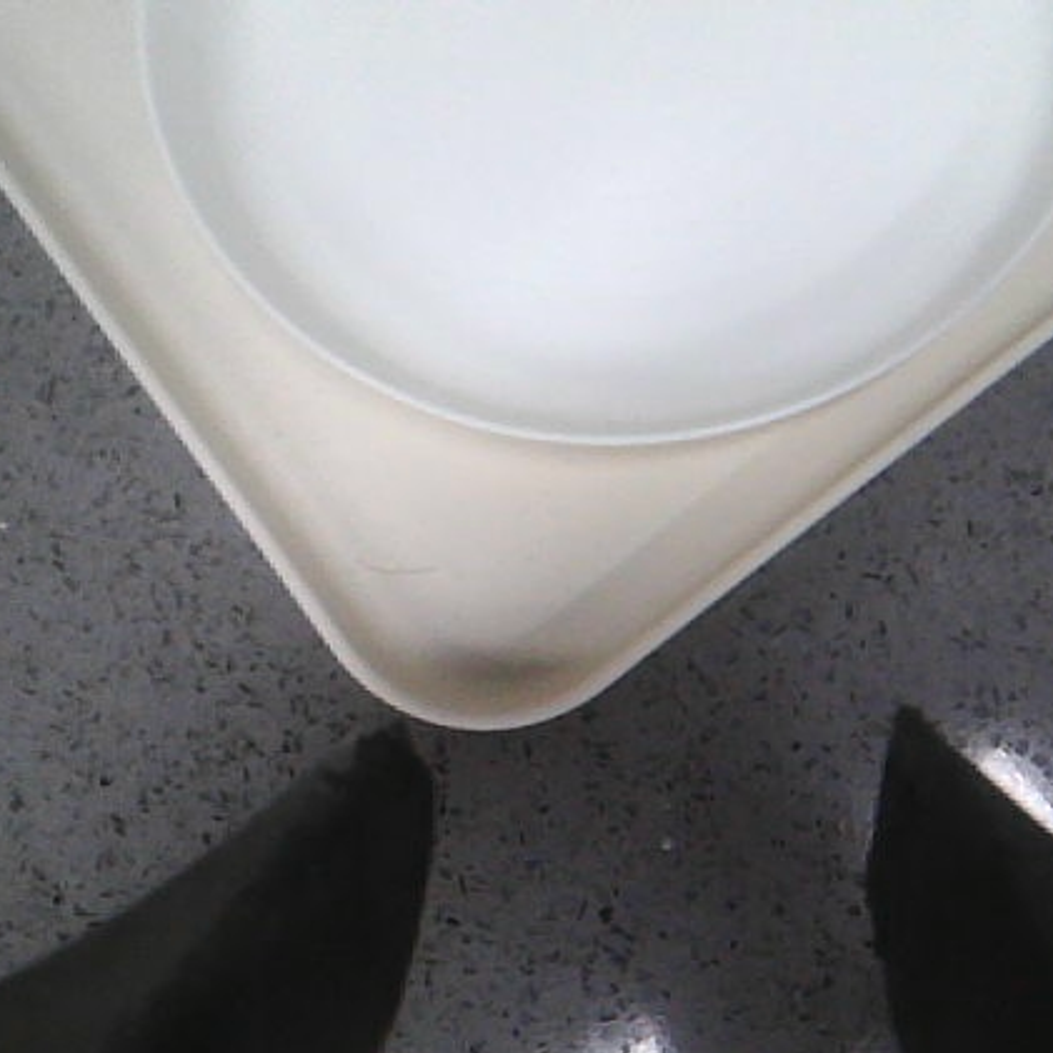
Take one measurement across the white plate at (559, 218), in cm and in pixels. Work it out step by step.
True size ≈ 15.8 cm
Edge pixels: (203, 221), (1041, 221)
Size in pixels = 1041 - 203 = 838 px
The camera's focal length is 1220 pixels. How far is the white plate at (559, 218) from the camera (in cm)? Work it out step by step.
Depth = focal length × true size / size in pixels = 1220 × 15.8 / 838 = 23.0 cm
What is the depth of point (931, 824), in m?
0.106
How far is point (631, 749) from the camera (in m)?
0.223
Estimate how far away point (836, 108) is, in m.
0.242
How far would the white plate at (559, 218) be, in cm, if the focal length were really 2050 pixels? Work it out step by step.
Depth = focal length × true size / size in pixels = 2050 × 15.8 / 838 = 38.7 cm
